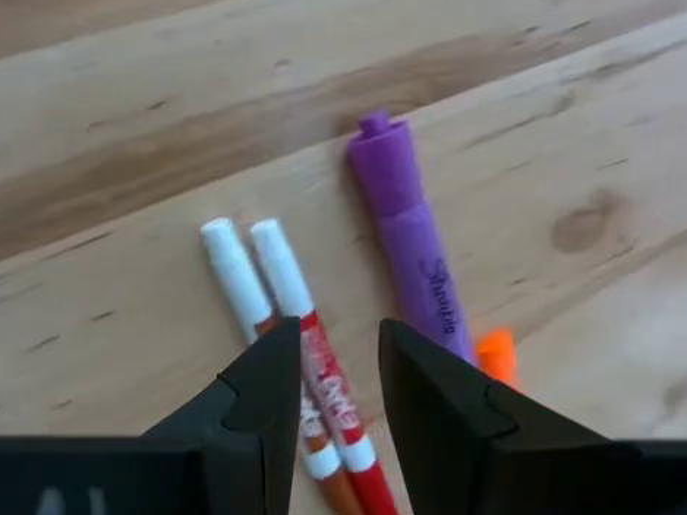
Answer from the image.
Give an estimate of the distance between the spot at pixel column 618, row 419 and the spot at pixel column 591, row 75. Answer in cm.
Best guess: 16.2 cm.
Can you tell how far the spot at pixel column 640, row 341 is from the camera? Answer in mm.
234 mm.
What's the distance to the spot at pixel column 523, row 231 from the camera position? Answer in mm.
The depth is 187 mm.
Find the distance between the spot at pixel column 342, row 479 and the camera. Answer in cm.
The spot at pixel column 342, row 479 sits about 16.3 cm away.
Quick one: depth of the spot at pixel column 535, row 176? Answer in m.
It's 0.184 m away.
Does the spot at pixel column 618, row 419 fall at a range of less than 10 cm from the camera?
No.
